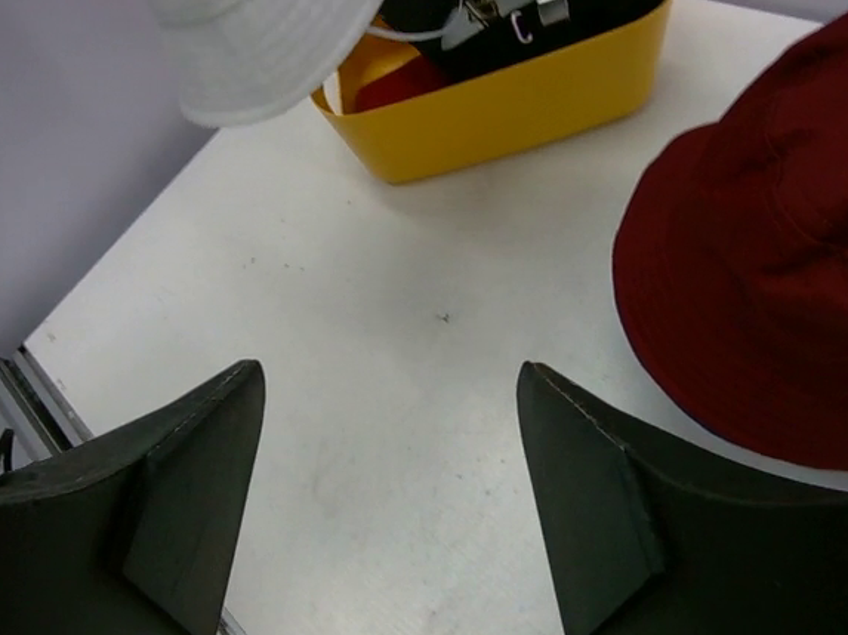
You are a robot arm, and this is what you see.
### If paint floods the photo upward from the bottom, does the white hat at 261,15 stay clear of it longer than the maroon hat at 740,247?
yes

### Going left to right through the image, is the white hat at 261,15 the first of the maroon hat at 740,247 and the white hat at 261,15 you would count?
yes

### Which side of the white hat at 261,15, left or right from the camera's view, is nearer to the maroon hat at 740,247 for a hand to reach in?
right

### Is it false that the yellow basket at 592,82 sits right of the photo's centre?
no

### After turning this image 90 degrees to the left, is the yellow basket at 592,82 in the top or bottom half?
top

